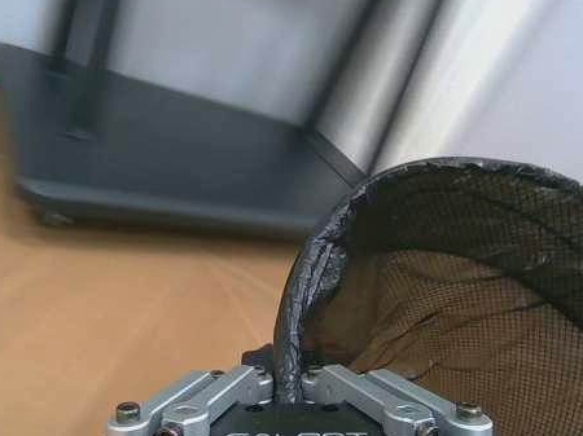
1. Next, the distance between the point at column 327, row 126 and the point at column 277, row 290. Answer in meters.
0.537
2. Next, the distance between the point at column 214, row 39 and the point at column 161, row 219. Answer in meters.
0.531
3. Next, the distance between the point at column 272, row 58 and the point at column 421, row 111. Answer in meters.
0.372
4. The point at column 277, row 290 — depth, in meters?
0.716
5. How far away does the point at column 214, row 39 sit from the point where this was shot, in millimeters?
1005
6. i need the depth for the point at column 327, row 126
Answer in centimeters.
114.7
